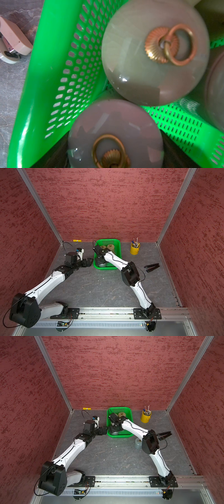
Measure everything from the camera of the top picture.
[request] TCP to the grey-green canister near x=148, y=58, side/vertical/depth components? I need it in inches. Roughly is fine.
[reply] Getting the fingertips onto the grey-green canister near x=148, y=58 requires moving 1 in right, 3 in up and 0 in forward.
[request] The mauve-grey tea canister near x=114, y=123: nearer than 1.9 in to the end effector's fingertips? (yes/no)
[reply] yes
